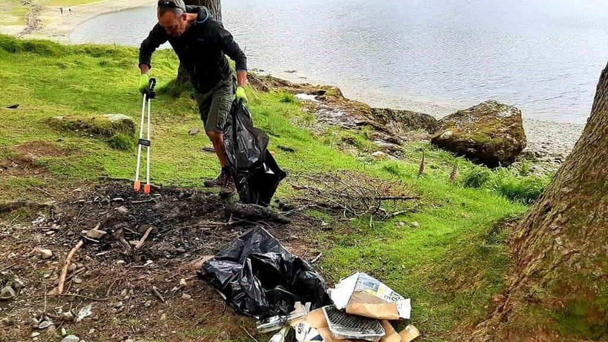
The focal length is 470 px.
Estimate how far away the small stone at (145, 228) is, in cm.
374.8
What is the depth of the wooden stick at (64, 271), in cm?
321.7
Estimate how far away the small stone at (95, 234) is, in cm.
361.7
